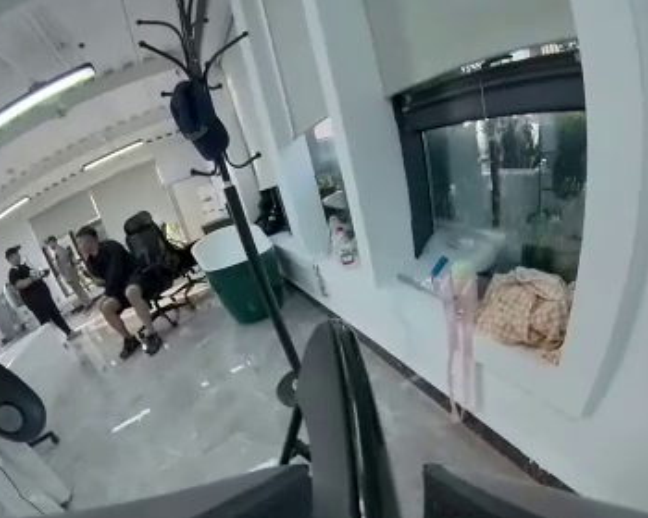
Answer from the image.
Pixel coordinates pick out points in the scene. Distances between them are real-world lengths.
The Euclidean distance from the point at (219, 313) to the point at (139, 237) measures 1.3 meters.
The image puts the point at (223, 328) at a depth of 2.3 meters.
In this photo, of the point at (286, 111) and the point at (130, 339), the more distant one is the point at (130, 339).
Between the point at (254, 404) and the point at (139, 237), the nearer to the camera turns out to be the point at (254, 404).
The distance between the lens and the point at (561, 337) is 0.5 meters.
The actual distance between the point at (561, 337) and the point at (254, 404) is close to 1.4 meters.
